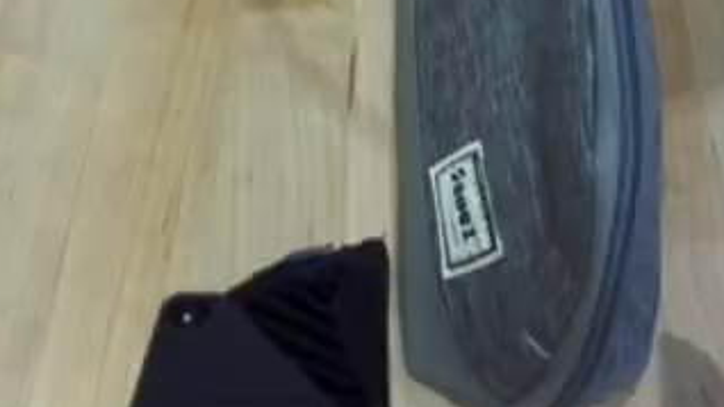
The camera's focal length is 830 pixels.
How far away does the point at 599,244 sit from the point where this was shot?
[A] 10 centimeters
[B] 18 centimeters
[B] 18 centimeters
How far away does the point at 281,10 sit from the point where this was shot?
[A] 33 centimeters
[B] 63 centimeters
[A] 33 centimeters
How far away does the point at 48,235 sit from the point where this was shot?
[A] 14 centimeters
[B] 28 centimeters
[B] 28 centimeters
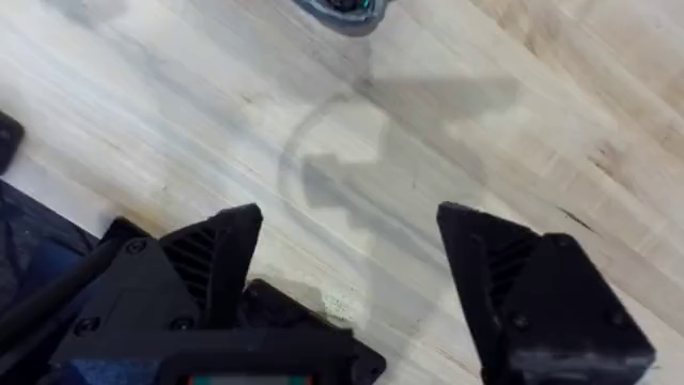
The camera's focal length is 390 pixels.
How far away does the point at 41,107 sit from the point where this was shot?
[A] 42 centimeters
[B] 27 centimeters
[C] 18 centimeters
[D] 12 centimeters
[A] 42 centimeters
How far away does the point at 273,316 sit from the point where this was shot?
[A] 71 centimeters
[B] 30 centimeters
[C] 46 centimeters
[C] 46 centimeters
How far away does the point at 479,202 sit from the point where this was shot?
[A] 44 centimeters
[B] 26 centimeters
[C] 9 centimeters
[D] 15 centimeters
[A] 44 centimeters
